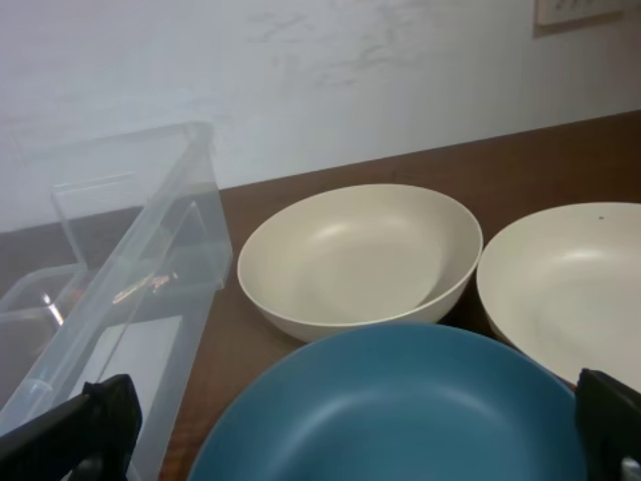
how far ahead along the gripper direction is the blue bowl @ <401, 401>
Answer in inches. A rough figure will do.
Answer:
I'd say 5 in.
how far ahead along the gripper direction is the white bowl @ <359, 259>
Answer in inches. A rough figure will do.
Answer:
I'd say 12 in.
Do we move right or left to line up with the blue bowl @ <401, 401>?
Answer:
It's right for the blue bowl @ <401, 401>.
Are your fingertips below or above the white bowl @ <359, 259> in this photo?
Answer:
The fingertips appear below the white bowl @ <359, 259> in the photo.
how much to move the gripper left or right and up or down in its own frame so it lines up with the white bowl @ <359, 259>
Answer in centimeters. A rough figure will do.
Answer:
Move 1 cm to the right and 12 cm down.
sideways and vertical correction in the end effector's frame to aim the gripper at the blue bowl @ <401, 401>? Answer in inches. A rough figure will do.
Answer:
The in-plane displacement from the gripper axis to the blue bowl @ <401, 401> amounts to 1 in to the right and 5 in down.
